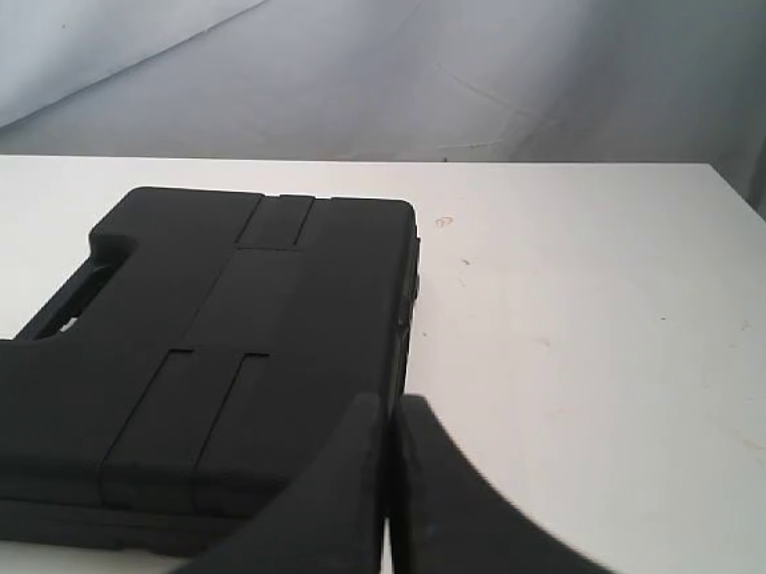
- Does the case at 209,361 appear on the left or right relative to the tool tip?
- Left
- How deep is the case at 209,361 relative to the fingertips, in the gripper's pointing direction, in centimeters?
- 19.7 centimeters
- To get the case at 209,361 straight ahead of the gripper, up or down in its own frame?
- Down
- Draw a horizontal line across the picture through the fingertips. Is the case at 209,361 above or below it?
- Above
